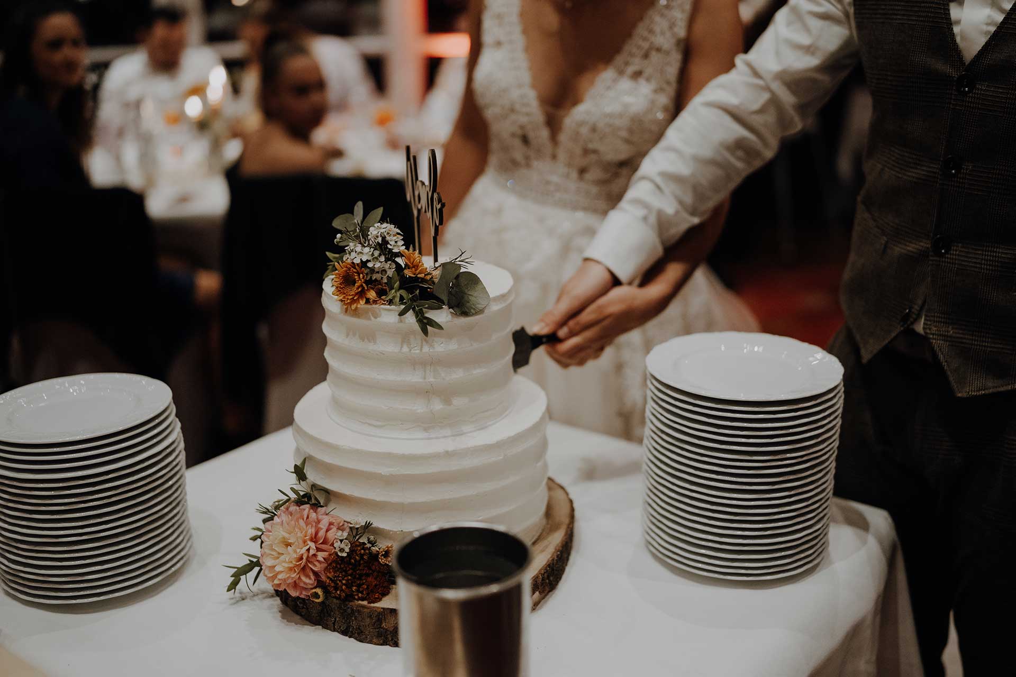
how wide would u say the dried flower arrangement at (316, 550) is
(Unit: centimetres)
14.8 centimetres

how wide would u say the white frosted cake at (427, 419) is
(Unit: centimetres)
25.6 centimetres

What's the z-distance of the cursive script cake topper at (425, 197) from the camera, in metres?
1.404 metres

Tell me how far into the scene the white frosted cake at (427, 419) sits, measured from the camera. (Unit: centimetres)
138.4 centimetres

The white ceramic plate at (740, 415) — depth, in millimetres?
1359 millimetres

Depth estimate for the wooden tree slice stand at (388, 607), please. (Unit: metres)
1.345 metres

